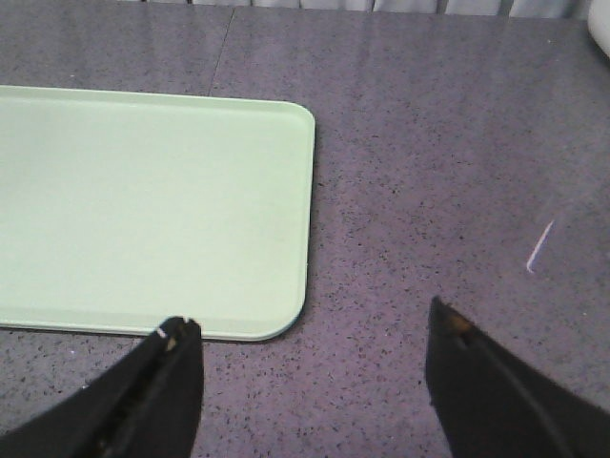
From the lens, pixel 209,396 is about 28.6cm away.
Of pixel 546,359 and pixel 562,91, nearest the camera position is pixel 546,359.
The camera sees pixel 475,214 at a depth of 39.4cm.
The distance between the camera and pixel 603,34 comes out to 54.5cm.
The depth at pixel 401,177 is 42.3cm.
The z-distance from the camera to pixel 601,164 is 44.1cm.
In the real scene, pixel 401,177 and pixel 603,34 are separated by 33.5cm, point to point.
The 3D distance between pixel 562,91 and pixel 601,164 comes to 12.5cm.
